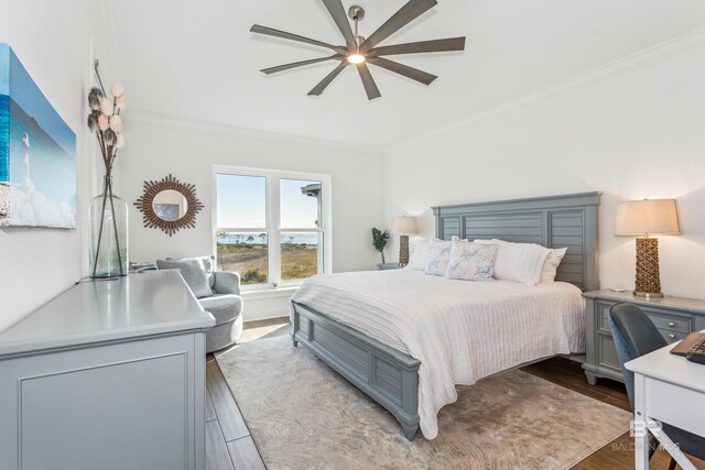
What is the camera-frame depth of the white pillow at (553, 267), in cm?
318.4
